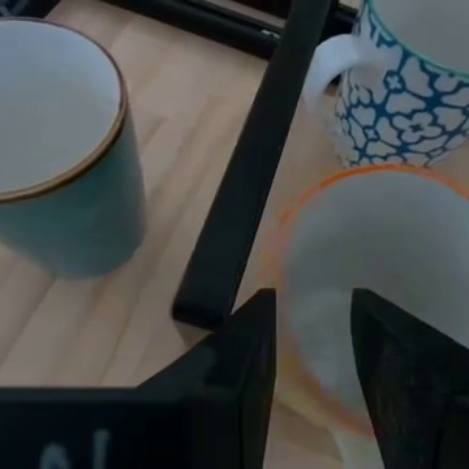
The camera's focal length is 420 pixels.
Alignment to the black frame bar seen at <246, 162>, two components please: lateral and vertical. No need to be exact. Spell it out.
two centimetres left, then four centimetres up
